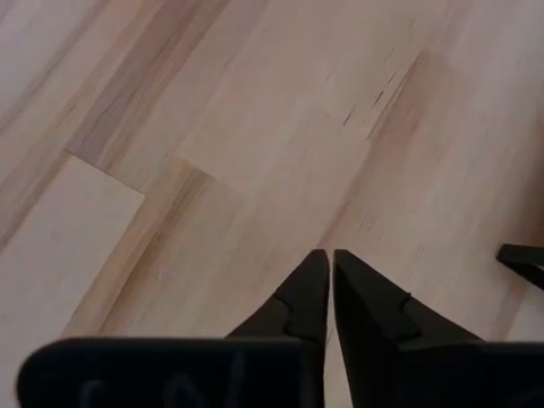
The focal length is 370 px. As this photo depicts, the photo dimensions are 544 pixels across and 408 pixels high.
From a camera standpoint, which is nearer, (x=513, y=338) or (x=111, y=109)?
(x=111, y=109)

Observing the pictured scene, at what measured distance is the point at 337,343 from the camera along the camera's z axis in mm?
206

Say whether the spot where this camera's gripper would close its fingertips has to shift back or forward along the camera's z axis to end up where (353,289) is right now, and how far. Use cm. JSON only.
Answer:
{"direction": "back", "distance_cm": 2.7}

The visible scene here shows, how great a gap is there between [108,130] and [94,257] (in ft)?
0.216

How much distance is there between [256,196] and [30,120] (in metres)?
0.119

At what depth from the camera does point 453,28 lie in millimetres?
232

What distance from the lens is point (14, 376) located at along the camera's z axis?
18.3 cm

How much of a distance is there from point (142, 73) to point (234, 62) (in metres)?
0.049

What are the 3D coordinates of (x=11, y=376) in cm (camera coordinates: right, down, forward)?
(-12.3, 8.3, 18.3)

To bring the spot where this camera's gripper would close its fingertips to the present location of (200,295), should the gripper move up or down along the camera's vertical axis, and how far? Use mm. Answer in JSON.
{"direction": "down", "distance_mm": 28}

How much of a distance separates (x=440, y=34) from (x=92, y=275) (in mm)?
250

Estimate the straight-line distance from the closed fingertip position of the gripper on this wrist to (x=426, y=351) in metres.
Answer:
0.061

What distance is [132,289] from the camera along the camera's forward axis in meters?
0.193

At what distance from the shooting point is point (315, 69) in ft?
0.709

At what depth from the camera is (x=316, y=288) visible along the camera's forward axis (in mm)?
78

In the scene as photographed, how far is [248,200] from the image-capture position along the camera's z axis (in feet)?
0.672

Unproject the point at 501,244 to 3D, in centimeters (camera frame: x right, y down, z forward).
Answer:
(14.8, 2.6, 22.5)

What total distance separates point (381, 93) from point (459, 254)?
0.111 m

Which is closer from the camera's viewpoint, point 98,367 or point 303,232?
point 98,367

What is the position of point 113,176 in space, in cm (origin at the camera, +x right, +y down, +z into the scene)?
(-8.1, -1.4, 19.6)

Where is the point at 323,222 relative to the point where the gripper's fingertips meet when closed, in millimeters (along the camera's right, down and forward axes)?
(11, -9, 101)

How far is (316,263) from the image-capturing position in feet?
0.308

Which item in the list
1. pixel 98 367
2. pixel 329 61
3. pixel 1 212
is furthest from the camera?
pixel 329 61

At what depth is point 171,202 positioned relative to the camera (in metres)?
0.199

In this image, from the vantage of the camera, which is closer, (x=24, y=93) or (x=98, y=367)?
(x=98, y=367)

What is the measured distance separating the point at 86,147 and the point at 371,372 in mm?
181

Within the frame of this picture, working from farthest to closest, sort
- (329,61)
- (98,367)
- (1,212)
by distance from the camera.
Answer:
(329,61)
(1,212)
(98,367)
